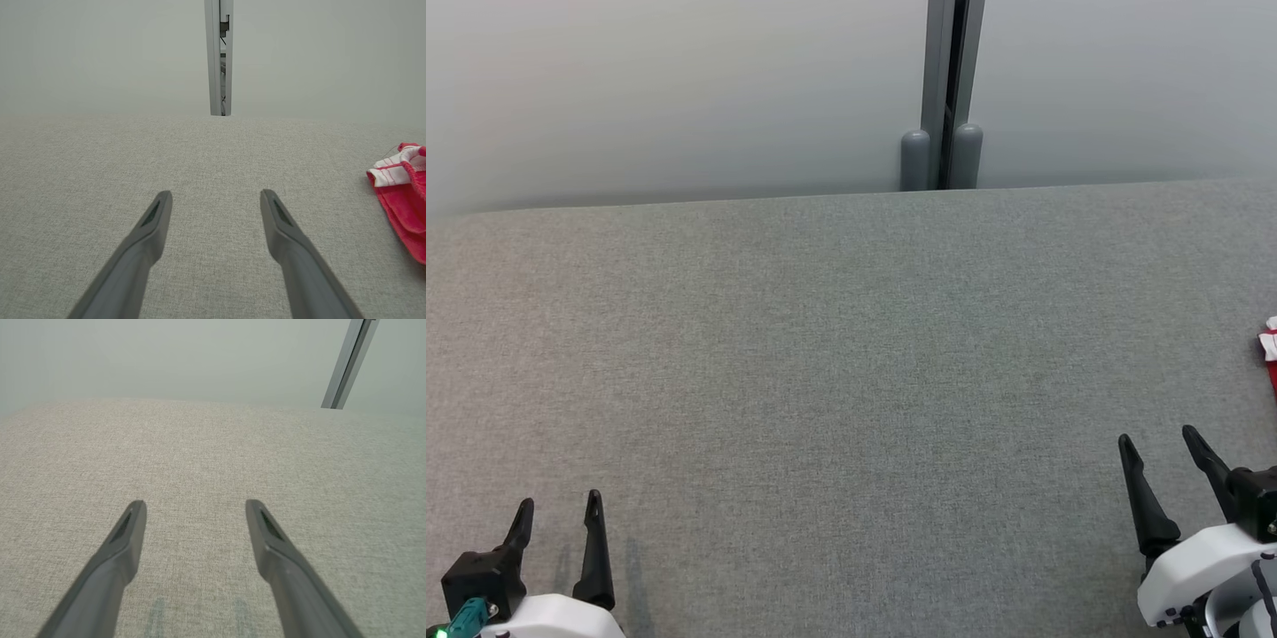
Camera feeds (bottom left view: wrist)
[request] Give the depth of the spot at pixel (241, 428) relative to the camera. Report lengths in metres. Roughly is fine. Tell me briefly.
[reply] From where the picture was taken, the spot at pixel (241, 428) is about 0.32 metres away.
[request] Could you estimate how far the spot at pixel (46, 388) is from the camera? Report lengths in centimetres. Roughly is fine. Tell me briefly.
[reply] The distance from the camera to the spot at pixel (46, 388) is 66 centimetres.
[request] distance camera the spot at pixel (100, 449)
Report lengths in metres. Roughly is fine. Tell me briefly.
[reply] Looking through the camera, the spot at pixel (100, 449) is about 0.26 metres away.
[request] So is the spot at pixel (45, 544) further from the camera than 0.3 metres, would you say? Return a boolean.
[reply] false
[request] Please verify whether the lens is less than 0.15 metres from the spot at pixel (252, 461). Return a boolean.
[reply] false
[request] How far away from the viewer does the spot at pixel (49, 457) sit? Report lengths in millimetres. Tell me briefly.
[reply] The z-distance from the camera to the spot at pixel (49, 457) is 249 millimetres.
